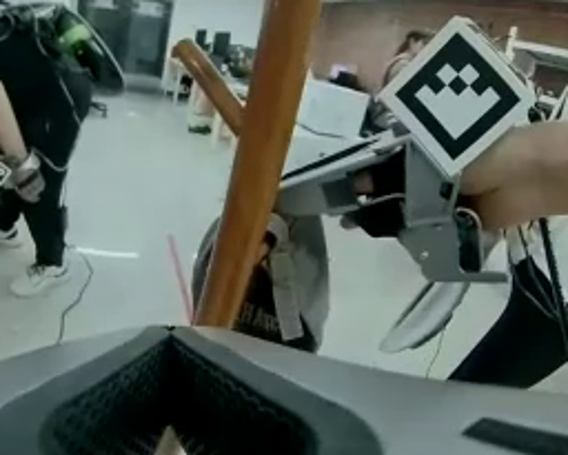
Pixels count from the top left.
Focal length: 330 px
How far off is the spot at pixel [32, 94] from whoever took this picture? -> 0.80m
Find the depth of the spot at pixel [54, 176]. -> 0.97m
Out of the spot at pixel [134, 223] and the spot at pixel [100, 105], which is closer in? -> The spot at pixel [134, 223]
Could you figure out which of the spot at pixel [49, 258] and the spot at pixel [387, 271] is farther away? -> The spot at pixel [387, 271]
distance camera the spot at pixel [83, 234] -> 1.62m
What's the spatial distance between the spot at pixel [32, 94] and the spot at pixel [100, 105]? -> 3.43m
